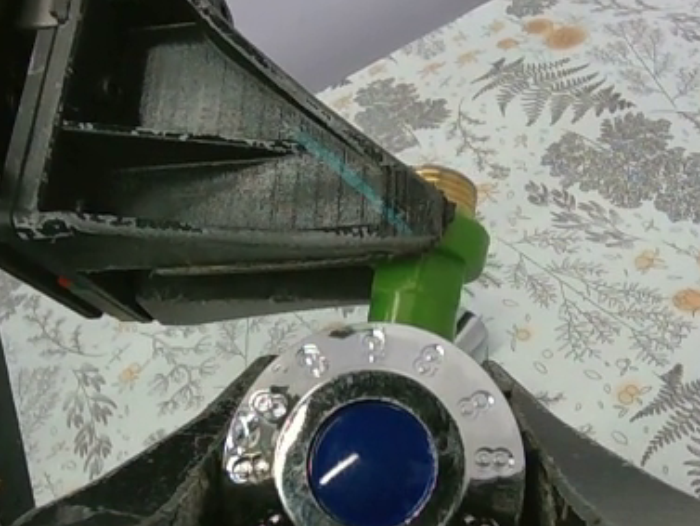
Prompt: Camera distance of the surface at column 327, row 212, in centimetres? Round it. Digits only.
Response: 15

Prompt: Looking at this photo, would you say the surface at column 69, row 406 is nearer to the camera than the surface at column 587, row 409? Answer yes or no.
Response: no

Prompt: What's the extra depth of the surface at column 660, row 162 beyond the surface at column 351, row 151, in centimetres? Round it. Digits only.
Response: 39

Prompt: Which one is more in the foreground, the surface at column 38, row 469 or the surface at column 262, row 209?
Response: surface at column 262, row 209

